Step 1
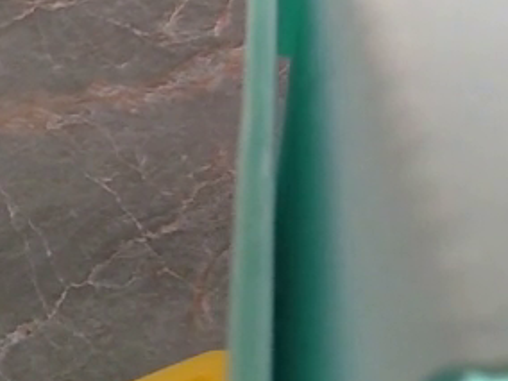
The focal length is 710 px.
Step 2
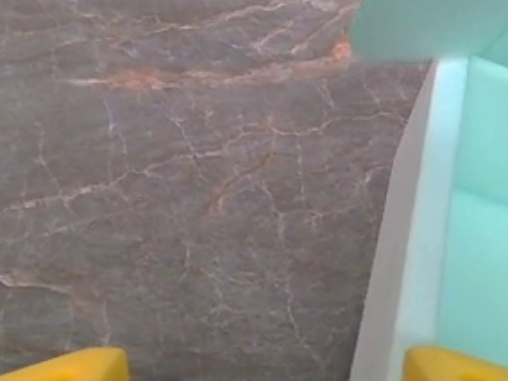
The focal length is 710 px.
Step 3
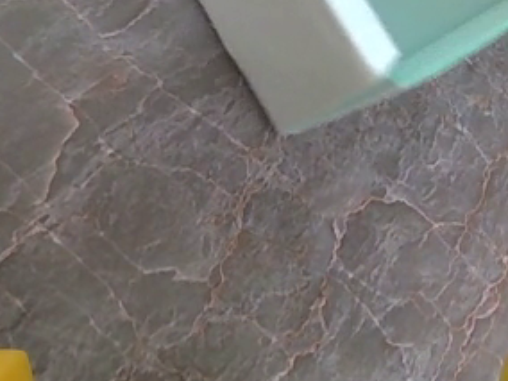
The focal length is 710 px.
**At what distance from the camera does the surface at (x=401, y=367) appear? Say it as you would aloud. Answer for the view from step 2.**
One hundred millimetres

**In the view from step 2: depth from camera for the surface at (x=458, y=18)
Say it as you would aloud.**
One hundred thirty-one millimetres

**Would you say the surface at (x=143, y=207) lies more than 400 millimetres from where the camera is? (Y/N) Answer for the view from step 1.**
N

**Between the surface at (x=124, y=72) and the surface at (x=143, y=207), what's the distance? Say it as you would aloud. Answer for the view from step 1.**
Thirty-six millimetres

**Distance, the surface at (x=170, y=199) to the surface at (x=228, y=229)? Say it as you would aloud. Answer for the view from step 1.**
Fifteen millimetres

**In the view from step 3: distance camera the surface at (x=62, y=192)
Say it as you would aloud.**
One hundred twenty-seven millimetres

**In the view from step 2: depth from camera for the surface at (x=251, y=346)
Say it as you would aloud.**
One hundred seventy-eight millimetres

